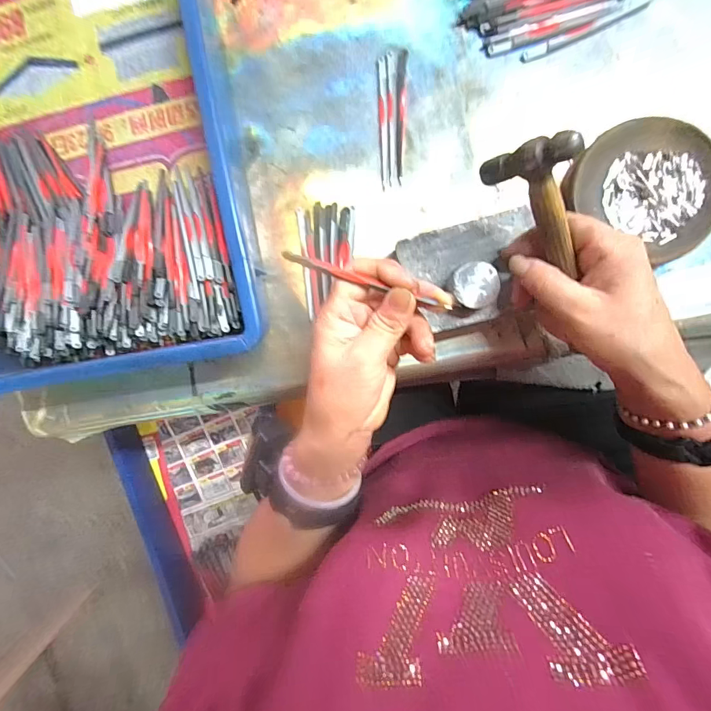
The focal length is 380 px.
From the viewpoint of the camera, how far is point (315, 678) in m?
0.20

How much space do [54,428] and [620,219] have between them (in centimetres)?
57.8

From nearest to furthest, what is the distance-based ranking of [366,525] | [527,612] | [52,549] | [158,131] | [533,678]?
[533,678], [527,612], [366,525], [158,131], [52,549]

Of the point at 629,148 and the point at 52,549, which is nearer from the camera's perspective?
the point at 629,148

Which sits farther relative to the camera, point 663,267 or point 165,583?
point 165,583

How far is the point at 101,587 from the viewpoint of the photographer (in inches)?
42.35

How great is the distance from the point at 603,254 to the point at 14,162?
513 mm

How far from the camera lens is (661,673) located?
163 millimetres

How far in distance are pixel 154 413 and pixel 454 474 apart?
11.80 inches

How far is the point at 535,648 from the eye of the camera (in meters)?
0.19

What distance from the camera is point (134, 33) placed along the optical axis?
1.142 ft

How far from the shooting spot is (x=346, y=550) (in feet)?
0.87

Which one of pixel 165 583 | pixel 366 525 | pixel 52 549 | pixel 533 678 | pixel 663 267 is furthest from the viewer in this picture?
pixel 52 549

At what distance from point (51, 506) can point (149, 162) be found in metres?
1.09

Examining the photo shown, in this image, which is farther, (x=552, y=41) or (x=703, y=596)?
(x=552, y=41)

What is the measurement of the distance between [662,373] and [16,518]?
145.9 centimetres

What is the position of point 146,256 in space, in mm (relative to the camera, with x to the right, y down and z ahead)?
(-180, -85, 327)

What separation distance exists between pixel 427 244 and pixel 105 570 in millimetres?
1282

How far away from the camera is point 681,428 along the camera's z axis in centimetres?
24.7

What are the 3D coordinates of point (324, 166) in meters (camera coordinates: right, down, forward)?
(-0.028, -0.172, 0.343)

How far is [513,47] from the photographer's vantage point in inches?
12.18

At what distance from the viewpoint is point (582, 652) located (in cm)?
18.3

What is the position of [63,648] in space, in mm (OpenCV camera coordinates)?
(-839, 841, 1111)
